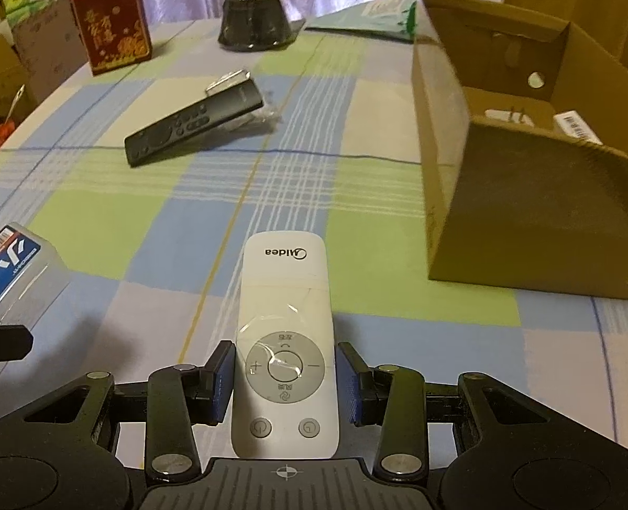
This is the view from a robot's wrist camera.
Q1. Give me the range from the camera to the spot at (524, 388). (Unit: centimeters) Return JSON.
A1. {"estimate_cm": 21.4}

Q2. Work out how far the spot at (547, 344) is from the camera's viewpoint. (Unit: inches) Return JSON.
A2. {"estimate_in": 9.2}

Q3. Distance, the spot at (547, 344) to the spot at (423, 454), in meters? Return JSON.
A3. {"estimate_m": 0.225}

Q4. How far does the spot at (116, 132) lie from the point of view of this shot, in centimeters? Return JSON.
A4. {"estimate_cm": 41.5}

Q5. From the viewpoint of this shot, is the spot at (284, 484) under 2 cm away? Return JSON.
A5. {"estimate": false}

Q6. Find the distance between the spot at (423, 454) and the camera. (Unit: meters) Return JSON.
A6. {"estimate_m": 0.062}

